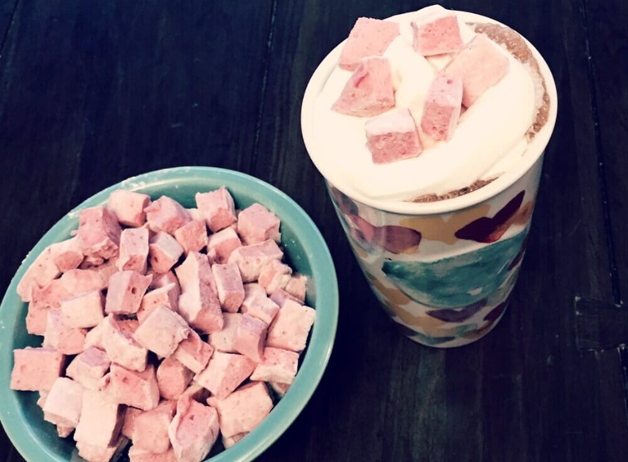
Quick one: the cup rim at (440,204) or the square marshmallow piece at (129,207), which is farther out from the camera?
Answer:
square marshmallow piece
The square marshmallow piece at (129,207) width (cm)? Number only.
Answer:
2.0
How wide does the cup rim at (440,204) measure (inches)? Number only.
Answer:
3.5
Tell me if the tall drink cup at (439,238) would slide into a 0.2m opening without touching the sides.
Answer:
yes
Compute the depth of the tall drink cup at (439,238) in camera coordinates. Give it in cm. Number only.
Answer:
39.7
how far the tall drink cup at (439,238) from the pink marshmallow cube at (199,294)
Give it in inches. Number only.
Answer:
4.6
